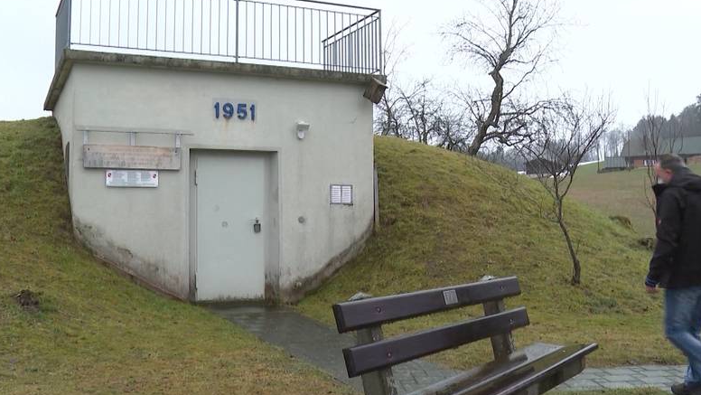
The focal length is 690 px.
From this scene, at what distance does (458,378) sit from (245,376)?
8.38 ft

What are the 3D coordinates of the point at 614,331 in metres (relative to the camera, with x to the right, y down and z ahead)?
(3.28, 1.66, 8.48)

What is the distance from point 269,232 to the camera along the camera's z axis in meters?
11.6

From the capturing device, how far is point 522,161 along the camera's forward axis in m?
13.1

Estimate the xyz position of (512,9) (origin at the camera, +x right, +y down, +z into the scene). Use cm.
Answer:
(763, -884, 3229)

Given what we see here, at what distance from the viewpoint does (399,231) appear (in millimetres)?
12596

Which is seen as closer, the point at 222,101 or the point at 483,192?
the point at 222,101

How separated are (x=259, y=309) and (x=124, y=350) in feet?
13.4

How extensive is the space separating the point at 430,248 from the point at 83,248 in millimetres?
5686

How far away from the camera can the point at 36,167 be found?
38.5 ft

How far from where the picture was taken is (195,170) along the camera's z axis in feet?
36.6

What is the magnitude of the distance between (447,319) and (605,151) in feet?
217

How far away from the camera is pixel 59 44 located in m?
12.3

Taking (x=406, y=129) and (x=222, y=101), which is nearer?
(x=222, y=101)

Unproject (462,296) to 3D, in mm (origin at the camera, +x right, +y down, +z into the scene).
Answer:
(673, 595, 4094)

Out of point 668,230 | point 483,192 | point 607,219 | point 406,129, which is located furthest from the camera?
point 406,129

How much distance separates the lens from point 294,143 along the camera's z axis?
11.7 m

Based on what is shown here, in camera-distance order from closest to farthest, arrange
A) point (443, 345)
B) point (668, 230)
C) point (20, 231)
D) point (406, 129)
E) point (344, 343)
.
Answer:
1. point (443, 345)
2. point (668, 230)
3. point (344, 343)
4. point (20, 231)
5. point (406, 129)

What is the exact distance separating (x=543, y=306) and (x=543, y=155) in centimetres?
266

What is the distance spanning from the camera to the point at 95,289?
9202 mm

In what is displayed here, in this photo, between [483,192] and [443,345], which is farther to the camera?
[483,192]

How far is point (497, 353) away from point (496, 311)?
28 cm

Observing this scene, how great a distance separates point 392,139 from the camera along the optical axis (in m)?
18.3
